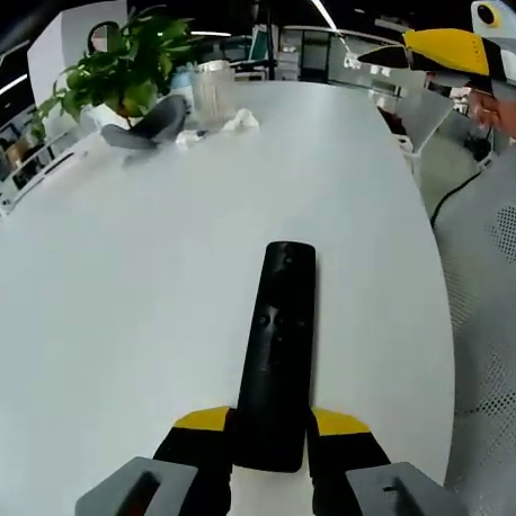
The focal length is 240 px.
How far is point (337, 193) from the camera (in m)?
0.237
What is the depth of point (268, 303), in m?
0.131
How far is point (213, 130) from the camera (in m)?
0.367
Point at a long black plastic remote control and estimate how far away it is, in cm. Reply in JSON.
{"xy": [273, 408], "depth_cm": 10.1}
